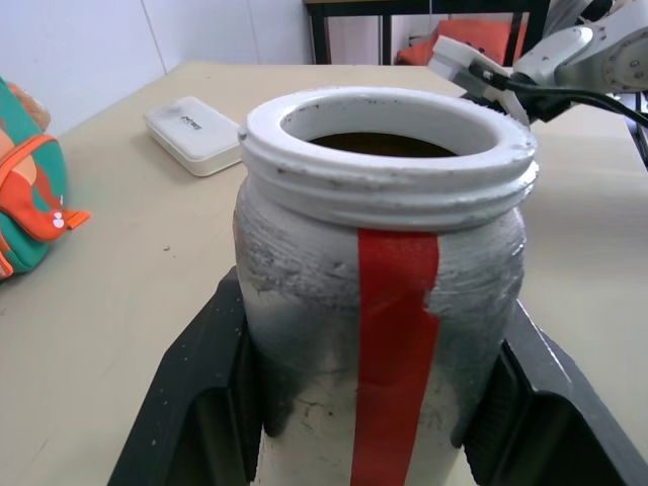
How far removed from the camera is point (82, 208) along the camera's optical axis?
0.44 m

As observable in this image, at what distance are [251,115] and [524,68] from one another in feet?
1.12

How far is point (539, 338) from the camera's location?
65 millimetres

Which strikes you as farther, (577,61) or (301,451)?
(577,61)

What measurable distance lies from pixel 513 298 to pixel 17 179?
0.43m

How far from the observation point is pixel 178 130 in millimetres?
508

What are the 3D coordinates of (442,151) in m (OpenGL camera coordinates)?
(0.020, 0.016, -0.068)

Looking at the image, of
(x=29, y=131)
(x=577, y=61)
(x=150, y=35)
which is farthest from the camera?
(x=150, y=35)

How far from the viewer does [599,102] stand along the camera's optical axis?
314mm

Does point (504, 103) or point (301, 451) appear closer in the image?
point (301, 451)

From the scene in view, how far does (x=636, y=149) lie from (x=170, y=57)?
2.567 feet

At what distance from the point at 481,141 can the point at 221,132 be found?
47.1 centimetres

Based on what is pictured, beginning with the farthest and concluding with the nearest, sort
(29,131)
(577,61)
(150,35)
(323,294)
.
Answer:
1. (150,35)
2. (29,131)
3. (577,61)
4. (323,294)

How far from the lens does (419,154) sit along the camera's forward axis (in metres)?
0.07

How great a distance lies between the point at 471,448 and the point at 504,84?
309 millimetres

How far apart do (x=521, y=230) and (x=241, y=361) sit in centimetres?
4.8

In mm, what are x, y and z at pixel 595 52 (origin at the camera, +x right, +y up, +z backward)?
(206, 145, -297)

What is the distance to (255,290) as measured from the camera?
0.197 ft

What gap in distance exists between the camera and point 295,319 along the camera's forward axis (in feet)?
0.19

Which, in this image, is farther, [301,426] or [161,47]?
[161,47]

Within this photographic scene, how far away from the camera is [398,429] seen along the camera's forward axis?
0.06 meters

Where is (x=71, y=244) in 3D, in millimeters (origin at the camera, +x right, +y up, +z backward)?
(-247, -1, -391)

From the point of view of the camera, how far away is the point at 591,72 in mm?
305
